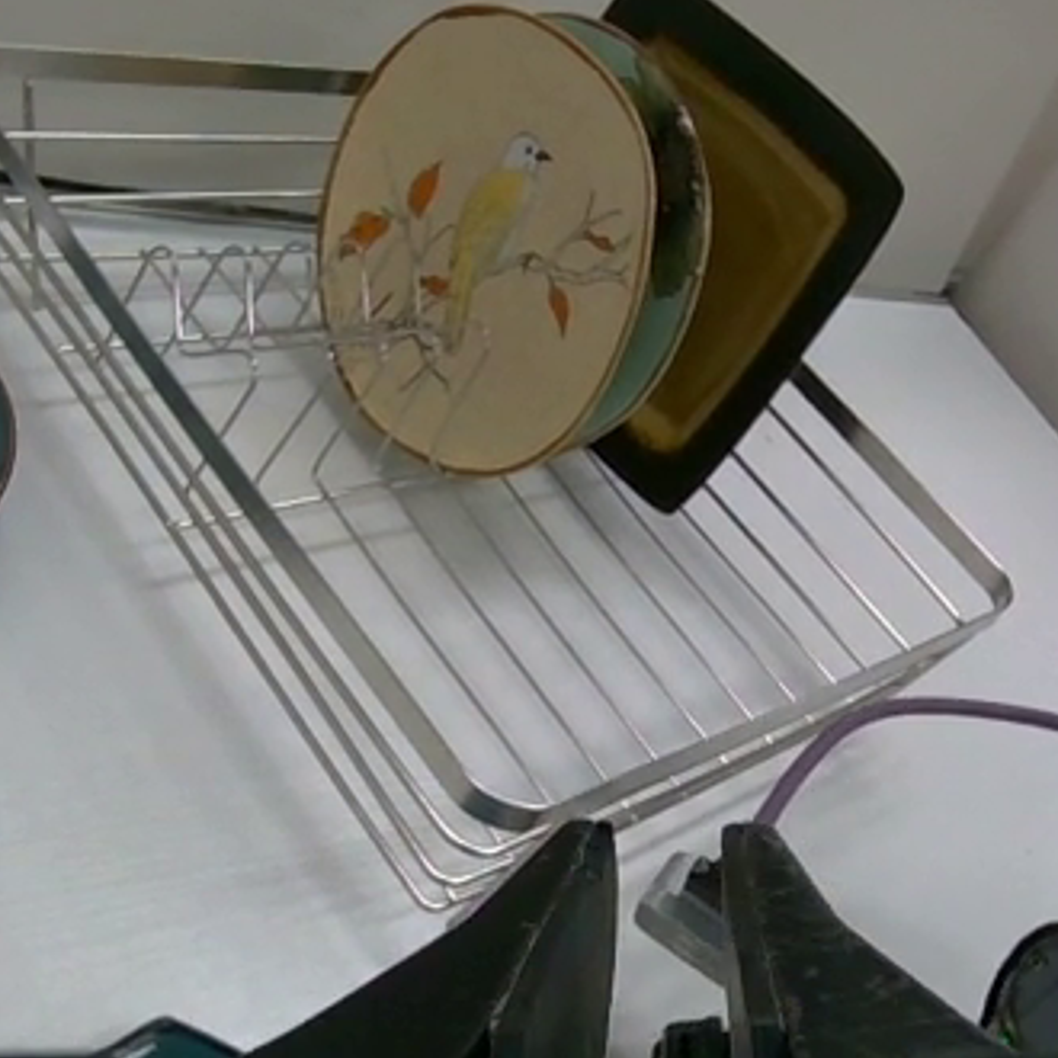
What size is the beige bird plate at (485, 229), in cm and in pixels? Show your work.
Actual span ≈ 19.3 cm
Edge pixels: (448, 469), (520, 13)
Span in the image = √((520 - 448)² + (469 - 13)²) = 462 px
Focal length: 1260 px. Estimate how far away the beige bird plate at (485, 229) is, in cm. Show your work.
Distance = focal length × actual span / span in the image = 1260 × 19.3 / 462 = 52.6 cm
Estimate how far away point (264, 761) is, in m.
0.47
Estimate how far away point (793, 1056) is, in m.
0.08
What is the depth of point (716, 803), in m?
0.56
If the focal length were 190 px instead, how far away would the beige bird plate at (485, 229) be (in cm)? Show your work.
Distance = focal length × actual span / span in the image = 190 × 19.3 / 462 = 7.9 cm
